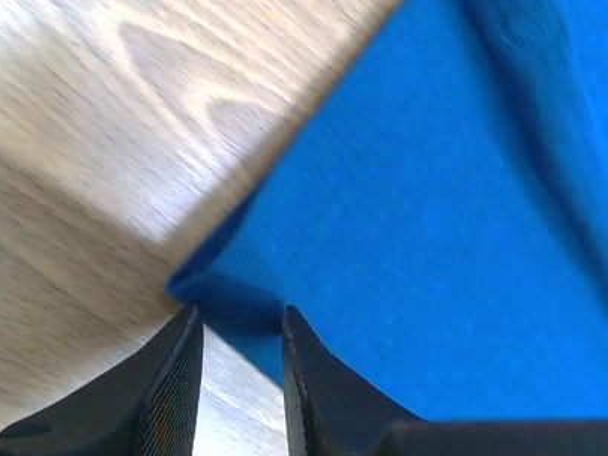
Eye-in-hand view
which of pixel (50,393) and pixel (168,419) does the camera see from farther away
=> pixel (50,393)
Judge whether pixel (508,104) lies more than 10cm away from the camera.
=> yes
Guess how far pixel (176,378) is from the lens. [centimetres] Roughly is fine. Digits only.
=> 11
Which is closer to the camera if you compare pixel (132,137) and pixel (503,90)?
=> pixel (132,137)
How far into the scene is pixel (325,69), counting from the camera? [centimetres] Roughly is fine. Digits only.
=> 16
